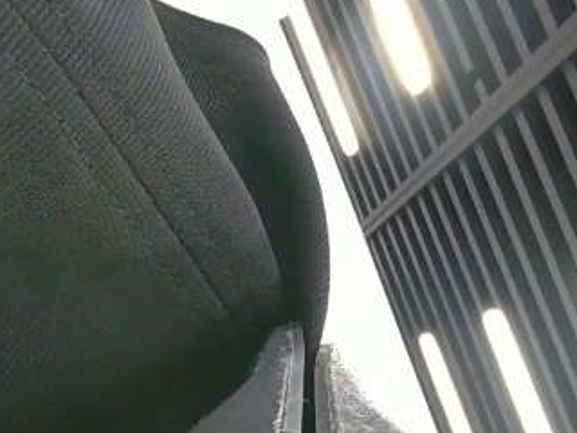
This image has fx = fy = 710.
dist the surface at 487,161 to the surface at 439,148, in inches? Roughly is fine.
11 in
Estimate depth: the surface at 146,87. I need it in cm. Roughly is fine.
14 cm
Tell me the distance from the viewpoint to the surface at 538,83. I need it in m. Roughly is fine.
2.15 m
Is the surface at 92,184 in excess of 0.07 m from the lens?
yes
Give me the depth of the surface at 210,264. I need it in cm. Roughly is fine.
14 cm
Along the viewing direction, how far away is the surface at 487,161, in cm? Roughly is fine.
253 cm
